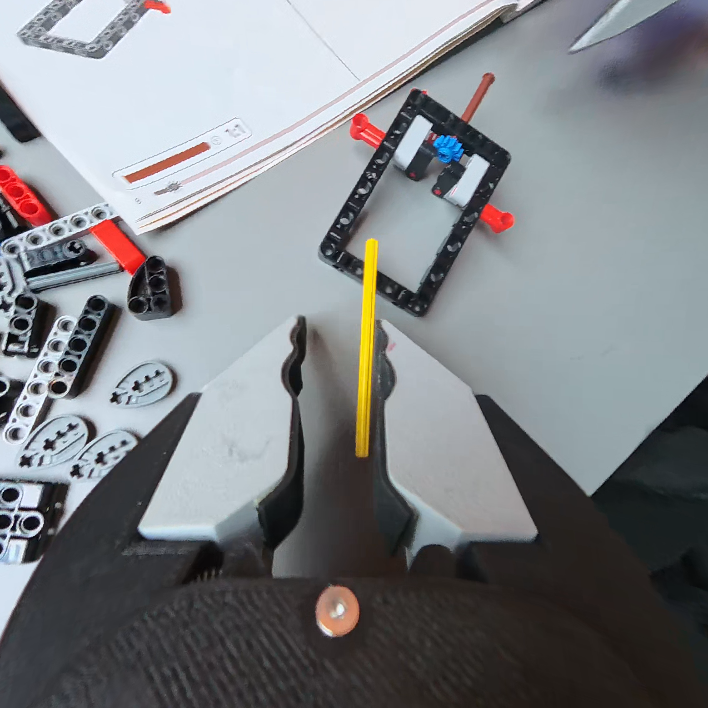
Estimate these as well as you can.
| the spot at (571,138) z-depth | 22.8 cm |
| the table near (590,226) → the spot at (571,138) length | 5.8 cm |
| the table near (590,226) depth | 21.8 cm |
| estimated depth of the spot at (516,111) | 22.0 cm |
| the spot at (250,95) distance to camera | 17.3 cm |
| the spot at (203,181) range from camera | 15.7 cm |
